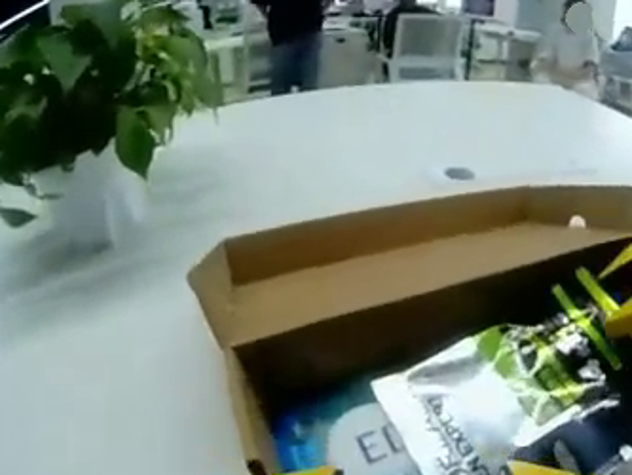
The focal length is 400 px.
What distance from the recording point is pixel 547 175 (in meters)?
0.503

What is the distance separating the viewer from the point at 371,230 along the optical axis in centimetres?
35.0

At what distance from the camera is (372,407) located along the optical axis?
0.203m

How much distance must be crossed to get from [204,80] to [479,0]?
371.9 centimetres

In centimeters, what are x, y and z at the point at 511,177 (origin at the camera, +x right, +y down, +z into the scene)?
(26.2, -8.8, 49.9)

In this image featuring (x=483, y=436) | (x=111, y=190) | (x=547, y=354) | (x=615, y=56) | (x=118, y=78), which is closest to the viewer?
(x=483, y=436)

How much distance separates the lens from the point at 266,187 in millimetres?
533

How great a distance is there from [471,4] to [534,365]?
3.965m

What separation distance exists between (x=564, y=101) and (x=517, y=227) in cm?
78.1

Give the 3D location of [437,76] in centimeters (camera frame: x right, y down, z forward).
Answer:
(74.7, -109.4, 245.4)

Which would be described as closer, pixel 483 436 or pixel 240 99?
pixel 483 436

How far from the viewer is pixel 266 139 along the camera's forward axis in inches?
27.47

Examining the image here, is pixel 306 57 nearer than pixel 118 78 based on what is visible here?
No

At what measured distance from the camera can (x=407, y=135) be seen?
65.1 centimetres

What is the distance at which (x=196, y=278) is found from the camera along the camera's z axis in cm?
18.9

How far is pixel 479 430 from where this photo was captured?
0.568ft

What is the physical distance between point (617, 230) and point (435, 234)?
0.541ft

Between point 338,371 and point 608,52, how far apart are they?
3.476 m

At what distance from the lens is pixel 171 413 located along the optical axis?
25.9 centimetres

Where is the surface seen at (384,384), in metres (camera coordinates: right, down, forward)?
(0.036, 0.080, 0.208)

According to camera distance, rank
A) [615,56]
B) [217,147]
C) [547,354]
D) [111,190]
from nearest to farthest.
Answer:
[547,354] < [111,190] < [217,147] < [615,56]

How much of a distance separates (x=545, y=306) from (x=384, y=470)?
0.140m

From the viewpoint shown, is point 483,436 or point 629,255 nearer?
point 483,436
